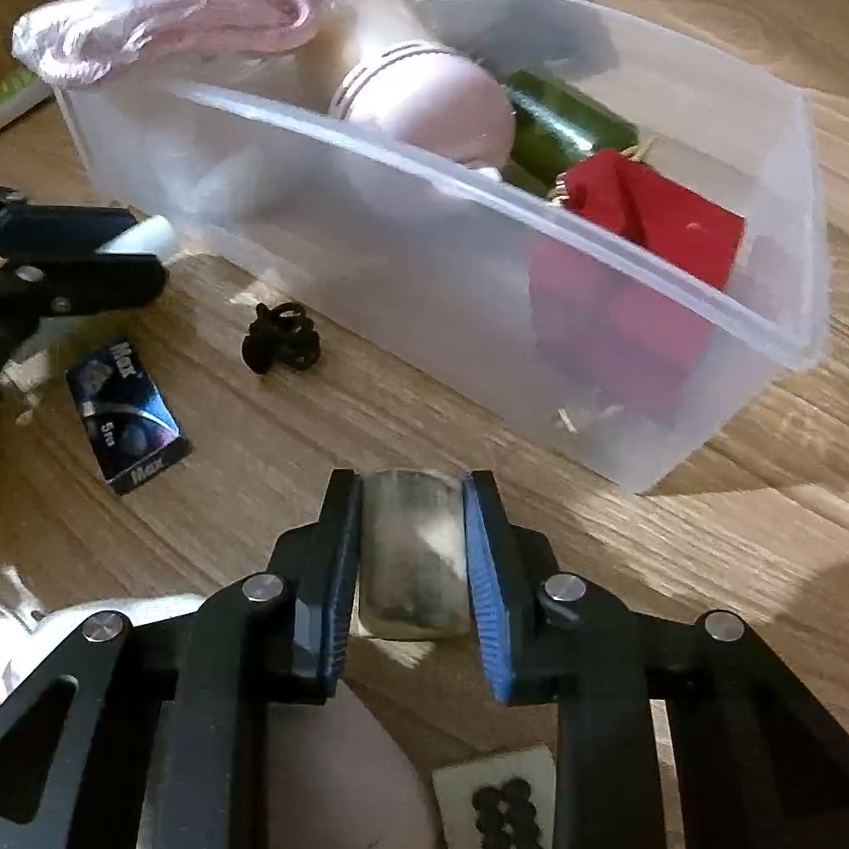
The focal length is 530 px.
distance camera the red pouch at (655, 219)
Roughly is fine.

Close to 15 cm.

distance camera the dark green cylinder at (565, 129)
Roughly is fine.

Close to 18 cm.

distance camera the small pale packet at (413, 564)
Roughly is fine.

Close to 11 cm.

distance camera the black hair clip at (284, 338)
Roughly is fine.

Close to 15 cm.

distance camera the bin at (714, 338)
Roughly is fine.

Close to 8 cm.

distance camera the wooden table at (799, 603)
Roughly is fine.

Close to 11 cm.

